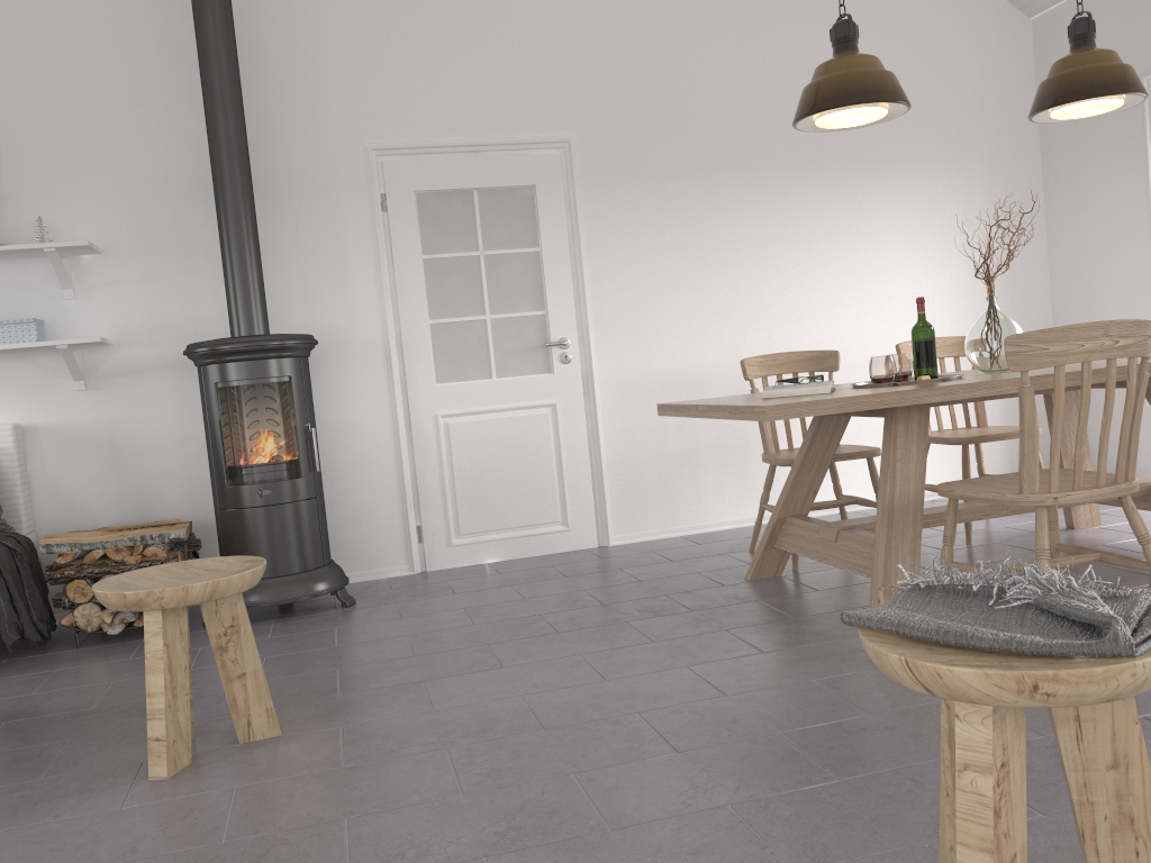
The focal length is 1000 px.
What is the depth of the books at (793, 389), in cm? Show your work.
Endpoints: (761, 391), (834, 386)
Physical size ≈ 26.0 cm
Apparent size = sqrt((834 - 761)^2 + (391 - 386)^2) = 73 px
Depth = focal length * physical size / apparent size = 1000 * 26.0 / 73 = 356.2 cm
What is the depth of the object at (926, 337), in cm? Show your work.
Endpoints: (920, 296), (925, 375)
Physical size ≈ 28.6 cm
Apparent size = sqrt((925 - 920)^2 + (375 - 296)^2) = 79 px
Depth = focal length * physical size / apparent size = 1000 * 28.6 / 79 = 362.0 cm
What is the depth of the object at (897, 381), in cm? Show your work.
Endpoints: (852, 383), (964, 375)
Physical size ≈ 40.6 cm
Apparent size = sqrt((964 - 852)^2 + (383 - 375)^2) = 112 px
Depth = focal length * physical size / apparent size = 1000 * 40.6 / 112 = 362.5 cm
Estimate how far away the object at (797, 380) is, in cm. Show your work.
Endpoints: (776, 382), (824, 378)
Physical size ≈ 17.2 cm
Apparent size = sqrt((824 - 776)^2 + (382 - 378)^2) = 48 px
Depth = focal length * physical size / apparent size = 1000 * 17.2 / 48 = 358.3 cm
